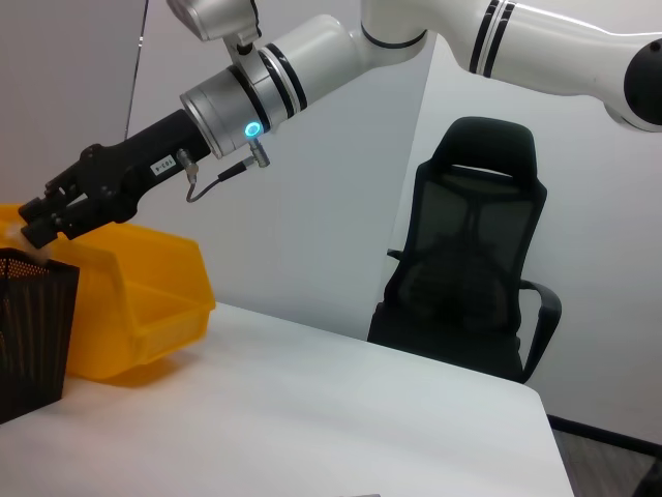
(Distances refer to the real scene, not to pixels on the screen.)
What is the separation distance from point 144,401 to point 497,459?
314mm

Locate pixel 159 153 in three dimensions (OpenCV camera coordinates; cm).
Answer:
(-12.9, -7.7, 49.9)

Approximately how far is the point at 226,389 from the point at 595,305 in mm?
2180

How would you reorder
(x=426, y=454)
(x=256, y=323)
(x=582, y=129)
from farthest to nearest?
1. (x=582, y=129)
2. (x=256, y=323)
3. (x=426, y=454)

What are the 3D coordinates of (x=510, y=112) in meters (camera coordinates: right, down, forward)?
(0.700, -0.521, 2.379)

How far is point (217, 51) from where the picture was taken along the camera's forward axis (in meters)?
0.86

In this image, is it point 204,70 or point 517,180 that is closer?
point 204,70

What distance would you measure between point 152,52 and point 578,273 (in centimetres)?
201.8

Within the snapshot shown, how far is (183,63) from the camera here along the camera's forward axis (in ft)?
2.83

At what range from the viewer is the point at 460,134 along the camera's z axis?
2.21 metres

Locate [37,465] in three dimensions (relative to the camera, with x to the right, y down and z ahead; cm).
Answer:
(-18.4, 13.8, 41.0)

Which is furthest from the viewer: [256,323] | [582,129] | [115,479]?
[582,129]

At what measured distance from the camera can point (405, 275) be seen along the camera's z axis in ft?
7.45

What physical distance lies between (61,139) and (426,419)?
1.735 ft

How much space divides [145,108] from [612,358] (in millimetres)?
2201

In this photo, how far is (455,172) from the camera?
7.395 ft

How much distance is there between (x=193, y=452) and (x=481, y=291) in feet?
6.08

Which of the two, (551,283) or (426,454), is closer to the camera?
(426,454)

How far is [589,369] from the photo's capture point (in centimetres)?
250.7

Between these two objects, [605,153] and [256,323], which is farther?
[605,153]

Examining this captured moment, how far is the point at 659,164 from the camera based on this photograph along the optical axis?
2.34 metres

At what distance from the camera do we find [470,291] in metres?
2.21

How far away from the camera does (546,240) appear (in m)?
2.43
